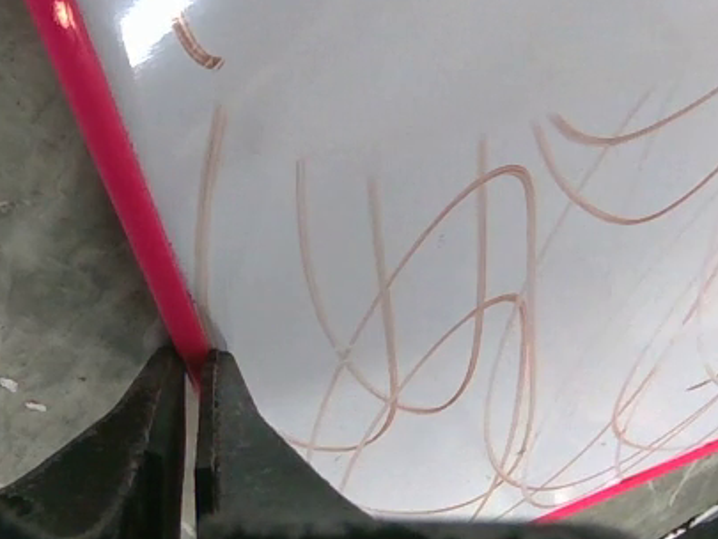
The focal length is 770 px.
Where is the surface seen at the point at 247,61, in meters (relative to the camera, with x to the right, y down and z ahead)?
(-0.016, -0.030, 0.110)

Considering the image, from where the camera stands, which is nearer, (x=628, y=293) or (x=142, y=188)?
(x=142, y=188)

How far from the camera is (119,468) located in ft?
0.27

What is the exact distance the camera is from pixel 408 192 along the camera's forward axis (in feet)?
0.46

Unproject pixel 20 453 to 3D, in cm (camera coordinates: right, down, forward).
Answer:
(-6.9, 3.7, 14.6)

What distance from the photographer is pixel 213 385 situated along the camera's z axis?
0.383 ft

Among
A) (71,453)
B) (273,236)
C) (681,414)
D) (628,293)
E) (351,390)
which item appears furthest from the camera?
(681,414)

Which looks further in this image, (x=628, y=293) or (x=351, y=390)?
(x=628, y=293)

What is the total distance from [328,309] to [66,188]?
6.0 cm

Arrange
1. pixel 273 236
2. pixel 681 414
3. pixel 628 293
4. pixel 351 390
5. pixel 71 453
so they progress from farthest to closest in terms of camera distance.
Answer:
1. pixel 681 414
2. pixel 628 293
3. pixel 351 390
4. pixel 273 236
5. pixel 71 453

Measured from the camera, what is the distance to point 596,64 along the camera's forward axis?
140mm

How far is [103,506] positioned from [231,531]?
1.82 inches

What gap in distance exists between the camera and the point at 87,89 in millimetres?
100

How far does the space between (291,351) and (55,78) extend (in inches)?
3.02

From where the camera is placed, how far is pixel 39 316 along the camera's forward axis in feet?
0.41

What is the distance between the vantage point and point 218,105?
4.42 inches

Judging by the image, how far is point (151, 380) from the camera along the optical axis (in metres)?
0.12

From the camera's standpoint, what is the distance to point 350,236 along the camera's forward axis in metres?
0.14

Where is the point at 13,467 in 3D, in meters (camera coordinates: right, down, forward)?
(-0.071, 0.041, 0.148)

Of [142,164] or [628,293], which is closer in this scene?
[142,164]

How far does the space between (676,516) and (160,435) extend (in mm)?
302

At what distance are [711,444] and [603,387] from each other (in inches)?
3.40
